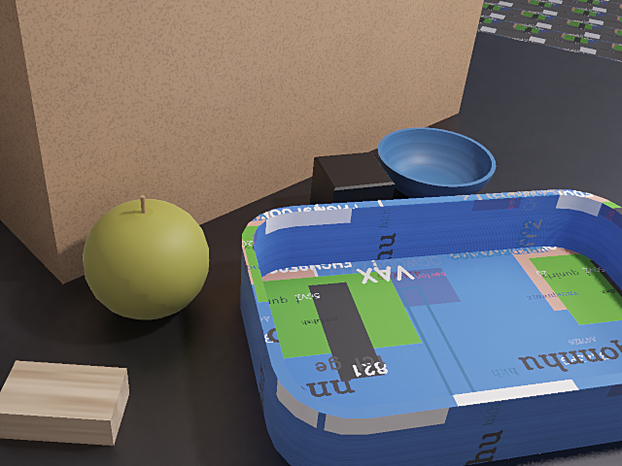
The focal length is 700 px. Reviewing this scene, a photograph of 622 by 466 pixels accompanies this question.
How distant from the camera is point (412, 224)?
44.9 centimetres

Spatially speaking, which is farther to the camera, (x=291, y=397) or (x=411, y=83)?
(x=411, y=83)

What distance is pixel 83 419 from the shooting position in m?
0.322

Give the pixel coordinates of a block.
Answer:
(63, 403)

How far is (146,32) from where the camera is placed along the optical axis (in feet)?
1.243

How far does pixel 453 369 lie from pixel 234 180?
0.199 m

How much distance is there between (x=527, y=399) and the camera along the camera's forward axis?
1.043 feet

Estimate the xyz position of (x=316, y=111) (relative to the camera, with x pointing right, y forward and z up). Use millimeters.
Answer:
(4, 511, 89)

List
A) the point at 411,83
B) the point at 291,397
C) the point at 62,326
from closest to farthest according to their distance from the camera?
the point at 291,397, the point at 62,326, the point at 411,83

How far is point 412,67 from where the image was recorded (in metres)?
0.571

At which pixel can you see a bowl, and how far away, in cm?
[434,162], 56.2 cm

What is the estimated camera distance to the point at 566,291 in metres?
0.449

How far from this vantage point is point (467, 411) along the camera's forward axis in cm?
31.3

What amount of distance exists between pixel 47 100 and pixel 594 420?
1.036ft

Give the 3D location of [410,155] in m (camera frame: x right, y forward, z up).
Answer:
(0.080, 0.561, 0.062)

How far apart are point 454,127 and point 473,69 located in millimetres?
148

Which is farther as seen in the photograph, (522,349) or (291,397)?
(522,349)

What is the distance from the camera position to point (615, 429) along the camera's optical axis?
351 mm

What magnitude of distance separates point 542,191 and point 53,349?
31.8 cm
